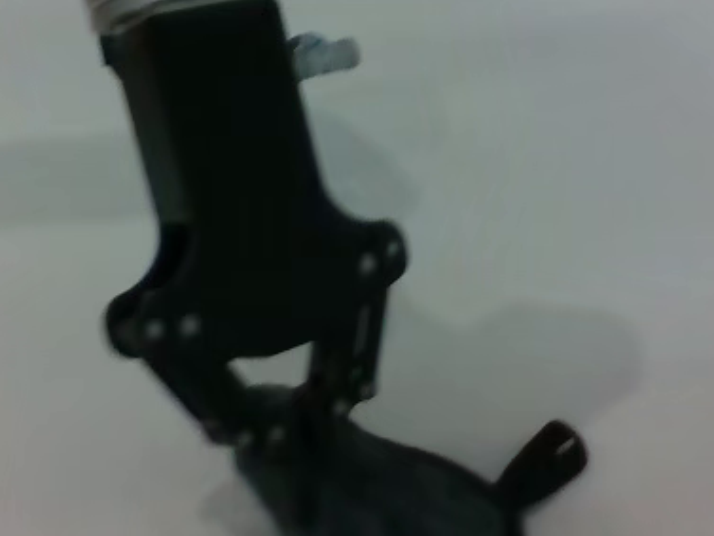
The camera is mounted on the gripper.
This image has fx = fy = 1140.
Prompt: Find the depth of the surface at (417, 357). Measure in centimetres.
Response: Approximately 43.3 centimetres.

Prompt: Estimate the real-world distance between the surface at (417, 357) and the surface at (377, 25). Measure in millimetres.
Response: Approximately 242 millimetres.

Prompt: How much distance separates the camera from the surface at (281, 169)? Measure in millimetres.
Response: Approximately 289 millimetres.

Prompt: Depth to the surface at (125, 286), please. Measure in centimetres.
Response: Approximately 45.2 centimetres.

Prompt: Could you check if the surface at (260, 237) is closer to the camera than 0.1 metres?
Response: No.

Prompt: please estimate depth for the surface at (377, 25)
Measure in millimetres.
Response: Approximately 611 millimetres.

